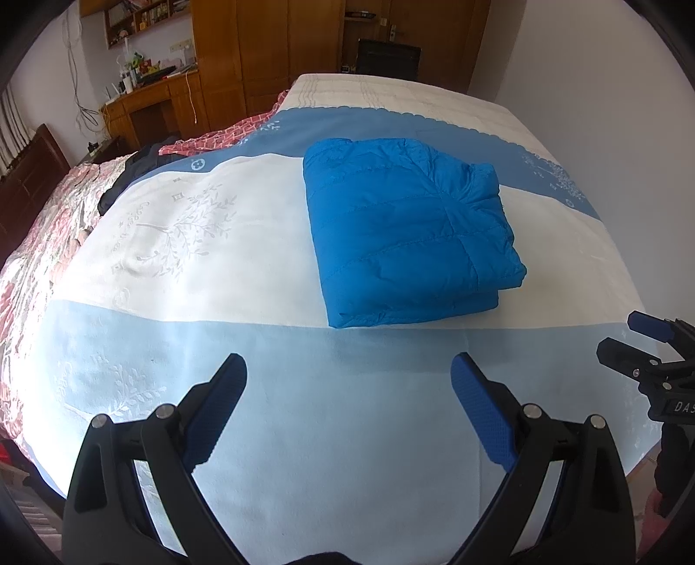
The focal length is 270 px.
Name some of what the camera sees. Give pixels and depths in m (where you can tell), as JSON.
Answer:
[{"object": "pink floral quilt", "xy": [39, 243]}, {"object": "dark garment", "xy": [130, 174]}, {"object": "bright blue quilted jacket", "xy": [403, 225], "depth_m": 0.243}, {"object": "wooden desk", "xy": [151, 105]}, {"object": "bed", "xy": [182, 347], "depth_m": 0.269}]

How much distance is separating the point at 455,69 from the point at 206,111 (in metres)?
2.255

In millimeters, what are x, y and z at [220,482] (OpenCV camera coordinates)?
(-130, 196, 194)

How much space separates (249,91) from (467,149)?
187.4cm

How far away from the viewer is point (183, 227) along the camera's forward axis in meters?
0.372

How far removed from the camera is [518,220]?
0.439 metres

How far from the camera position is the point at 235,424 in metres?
0.227

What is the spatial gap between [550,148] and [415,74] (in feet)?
3.333

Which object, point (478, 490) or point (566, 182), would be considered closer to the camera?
point (478, 490)

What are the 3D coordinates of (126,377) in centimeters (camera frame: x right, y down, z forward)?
(-28.6, 11.5, 24.0)

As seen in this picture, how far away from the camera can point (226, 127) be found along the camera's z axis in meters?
1.799

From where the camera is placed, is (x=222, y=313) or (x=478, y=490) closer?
(x=478, y=490)

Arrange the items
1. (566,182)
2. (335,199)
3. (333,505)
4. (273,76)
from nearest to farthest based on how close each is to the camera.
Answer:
1. (333,505)
2. (335,199)
3. (566,182)
4. (273,76)

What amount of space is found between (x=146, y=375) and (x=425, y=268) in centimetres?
33.7

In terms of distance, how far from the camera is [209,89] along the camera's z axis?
4.837 ft

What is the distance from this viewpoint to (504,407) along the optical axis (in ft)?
0.241

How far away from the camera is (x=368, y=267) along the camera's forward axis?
0.226 metres

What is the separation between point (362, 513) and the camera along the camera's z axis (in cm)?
19.1
